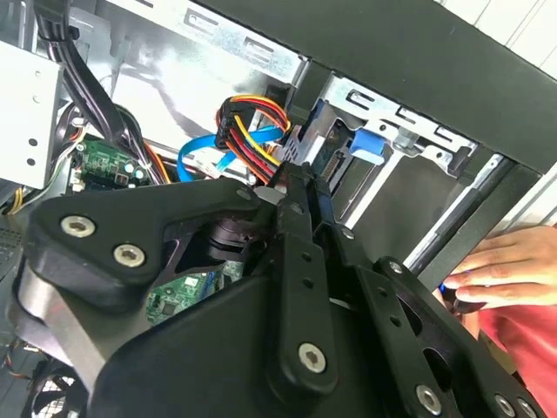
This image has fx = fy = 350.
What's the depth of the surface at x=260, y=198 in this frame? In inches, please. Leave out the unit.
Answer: 4.8
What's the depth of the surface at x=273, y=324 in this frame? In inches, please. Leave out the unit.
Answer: 2.8
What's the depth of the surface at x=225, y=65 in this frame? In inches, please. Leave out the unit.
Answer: 11.5
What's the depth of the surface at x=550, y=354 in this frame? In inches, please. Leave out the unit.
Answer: 23.3
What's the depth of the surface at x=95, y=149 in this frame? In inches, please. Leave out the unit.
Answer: 11.9
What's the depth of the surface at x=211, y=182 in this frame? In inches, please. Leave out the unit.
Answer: 4.2
